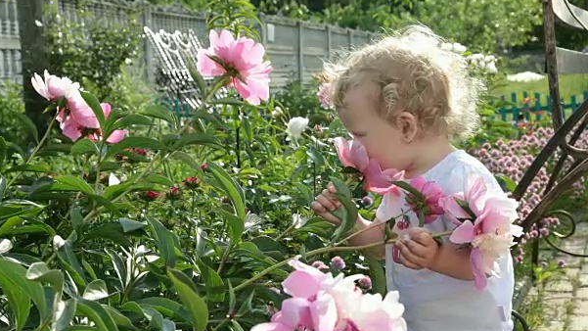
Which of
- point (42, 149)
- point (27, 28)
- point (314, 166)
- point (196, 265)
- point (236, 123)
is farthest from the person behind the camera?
point (27, 28)

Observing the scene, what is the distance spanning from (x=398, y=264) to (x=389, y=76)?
1.32 ft

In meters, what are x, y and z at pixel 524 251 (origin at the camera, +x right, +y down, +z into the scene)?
(1.27, 0.47, 5.34)

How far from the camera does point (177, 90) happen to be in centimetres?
1542

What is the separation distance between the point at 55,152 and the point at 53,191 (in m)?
0.25

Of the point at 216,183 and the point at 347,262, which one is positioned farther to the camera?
the point at 347,262

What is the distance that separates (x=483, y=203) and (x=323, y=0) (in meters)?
31.5

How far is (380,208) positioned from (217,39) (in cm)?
51

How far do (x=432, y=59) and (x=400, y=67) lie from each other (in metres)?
0.08

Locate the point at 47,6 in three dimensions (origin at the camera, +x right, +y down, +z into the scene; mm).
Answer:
(-2664, -1718, 10523)

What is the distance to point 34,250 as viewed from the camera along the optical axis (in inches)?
78.8

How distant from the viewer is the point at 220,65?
6.87 ft

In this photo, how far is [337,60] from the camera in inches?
97.0

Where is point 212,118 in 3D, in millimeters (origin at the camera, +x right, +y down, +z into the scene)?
(-171, -100, 2050)

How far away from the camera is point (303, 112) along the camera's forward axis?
433 inches

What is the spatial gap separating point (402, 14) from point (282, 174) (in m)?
17.0

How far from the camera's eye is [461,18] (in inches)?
746

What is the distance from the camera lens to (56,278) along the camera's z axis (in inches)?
38.2

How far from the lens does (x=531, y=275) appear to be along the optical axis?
496 cm

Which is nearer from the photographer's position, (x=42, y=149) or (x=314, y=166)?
(x=42, y=149)

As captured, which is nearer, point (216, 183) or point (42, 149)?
point (216, 183)

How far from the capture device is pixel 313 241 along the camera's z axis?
6.65 ft

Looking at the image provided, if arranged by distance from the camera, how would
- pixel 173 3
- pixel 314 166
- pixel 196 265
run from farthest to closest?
1. pixel 173 3
2. pixel 314 166
3. pixel 196 265
